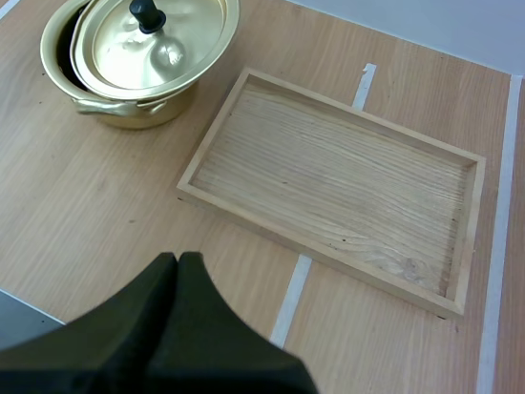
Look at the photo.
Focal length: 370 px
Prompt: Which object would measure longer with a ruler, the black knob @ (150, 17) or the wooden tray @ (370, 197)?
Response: wooden tray

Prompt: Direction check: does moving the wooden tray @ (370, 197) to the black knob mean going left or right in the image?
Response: left

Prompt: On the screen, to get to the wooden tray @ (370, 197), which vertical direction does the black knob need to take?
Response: down

